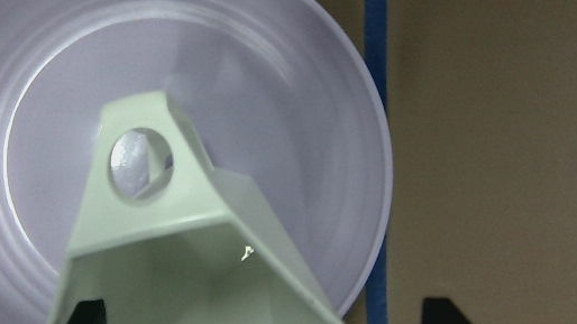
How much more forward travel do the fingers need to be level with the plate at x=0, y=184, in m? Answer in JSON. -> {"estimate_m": 0.07}
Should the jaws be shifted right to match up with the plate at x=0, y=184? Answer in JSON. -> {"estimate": false}
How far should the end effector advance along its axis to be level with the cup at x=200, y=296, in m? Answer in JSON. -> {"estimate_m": 0.06}
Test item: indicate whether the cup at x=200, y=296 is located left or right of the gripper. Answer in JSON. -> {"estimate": "left"}
